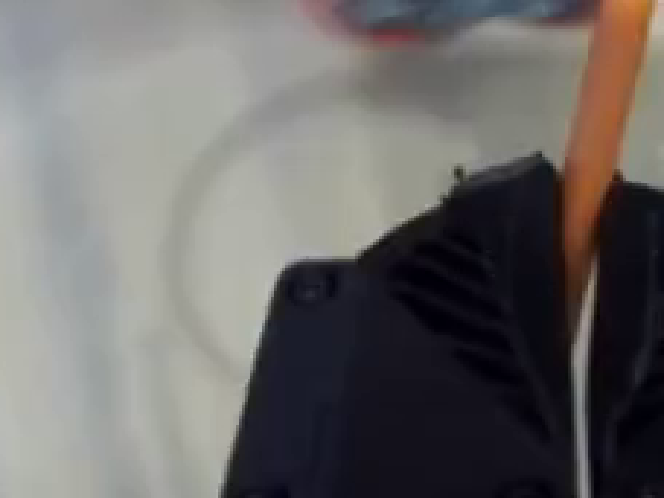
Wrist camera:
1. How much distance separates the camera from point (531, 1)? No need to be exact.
About 312 mm
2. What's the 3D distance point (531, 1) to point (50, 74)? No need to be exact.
About 166 mm
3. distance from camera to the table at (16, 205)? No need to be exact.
About 395 mm
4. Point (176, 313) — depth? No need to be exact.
About 398 mm
